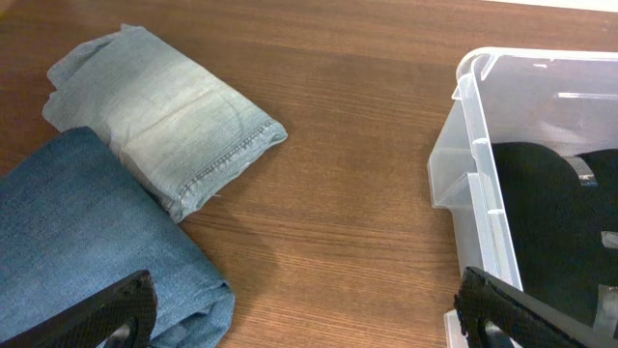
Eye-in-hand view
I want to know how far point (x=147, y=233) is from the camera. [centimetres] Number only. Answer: 26.5
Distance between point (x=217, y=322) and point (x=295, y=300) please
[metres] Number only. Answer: 0.072
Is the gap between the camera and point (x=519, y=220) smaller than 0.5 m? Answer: Yes
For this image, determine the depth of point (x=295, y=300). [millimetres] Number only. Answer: 295
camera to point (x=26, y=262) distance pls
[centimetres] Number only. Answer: 25.8
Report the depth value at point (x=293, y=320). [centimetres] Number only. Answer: 28.7
